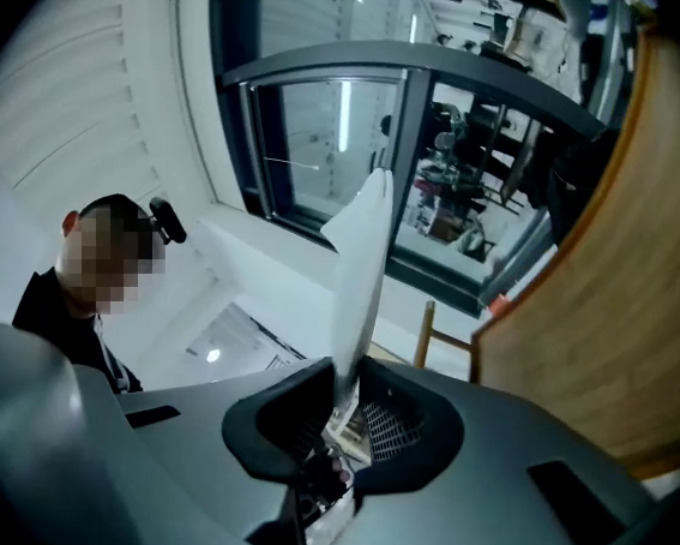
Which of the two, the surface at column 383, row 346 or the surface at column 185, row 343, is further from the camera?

surface at column 185, row 343

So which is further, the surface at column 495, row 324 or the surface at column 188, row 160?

surface at column 188, row 160

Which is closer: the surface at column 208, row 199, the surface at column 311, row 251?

surface at column 311, row 251

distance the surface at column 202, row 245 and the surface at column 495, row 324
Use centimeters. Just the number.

231.6

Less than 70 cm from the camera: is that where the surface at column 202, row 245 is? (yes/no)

No.

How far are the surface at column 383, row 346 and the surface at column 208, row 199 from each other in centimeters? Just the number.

181.9

